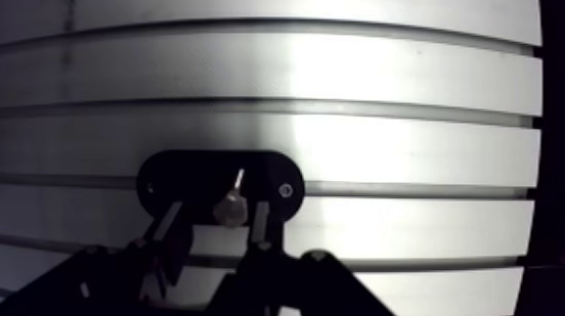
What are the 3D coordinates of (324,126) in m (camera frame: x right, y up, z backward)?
(0.025, 0.019, -0.234)

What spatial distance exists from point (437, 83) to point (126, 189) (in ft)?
0.693

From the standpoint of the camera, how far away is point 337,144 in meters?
0.235

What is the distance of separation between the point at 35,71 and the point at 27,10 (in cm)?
5.0

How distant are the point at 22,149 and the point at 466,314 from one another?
34.7cm

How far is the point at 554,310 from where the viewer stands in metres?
1.213

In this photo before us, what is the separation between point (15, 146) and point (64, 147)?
49 millimetres

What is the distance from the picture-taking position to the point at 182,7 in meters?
0.230

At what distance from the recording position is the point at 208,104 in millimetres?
242

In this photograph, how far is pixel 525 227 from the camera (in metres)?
0.235

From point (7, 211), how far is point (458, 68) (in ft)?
1.119

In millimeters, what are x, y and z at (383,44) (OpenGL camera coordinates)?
(61, 70, -227)

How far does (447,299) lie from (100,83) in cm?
27.8

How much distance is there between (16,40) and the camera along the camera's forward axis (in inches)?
9.29

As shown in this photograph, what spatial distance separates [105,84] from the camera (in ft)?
0.776

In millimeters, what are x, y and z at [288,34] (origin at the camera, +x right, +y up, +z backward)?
(3, 75, -229)

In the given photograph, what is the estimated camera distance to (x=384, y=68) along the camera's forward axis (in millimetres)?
229

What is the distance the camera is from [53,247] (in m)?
0.255
